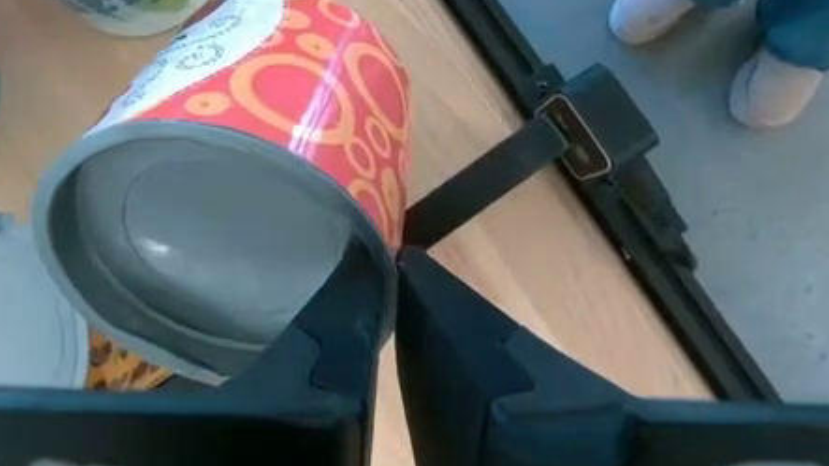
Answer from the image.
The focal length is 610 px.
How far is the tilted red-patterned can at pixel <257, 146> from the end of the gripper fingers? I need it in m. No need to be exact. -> 0.04 m
